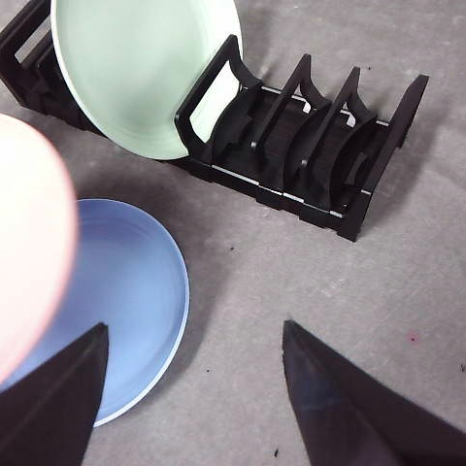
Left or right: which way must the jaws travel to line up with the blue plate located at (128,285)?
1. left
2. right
1.

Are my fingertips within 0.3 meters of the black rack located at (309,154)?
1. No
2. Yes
2.

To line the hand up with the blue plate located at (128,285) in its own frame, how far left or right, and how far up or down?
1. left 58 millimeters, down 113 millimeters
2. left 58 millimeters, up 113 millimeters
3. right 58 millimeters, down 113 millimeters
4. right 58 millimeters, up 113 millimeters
1.

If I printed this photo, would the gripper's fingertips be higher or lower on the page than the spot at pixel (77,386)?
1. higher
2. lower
1.

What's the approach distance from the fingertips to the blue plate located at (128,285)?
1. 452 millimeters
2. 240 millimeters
2.

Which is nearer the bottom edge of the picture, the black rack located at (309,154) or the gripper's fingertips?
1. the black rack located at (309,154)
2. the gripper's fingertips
2.

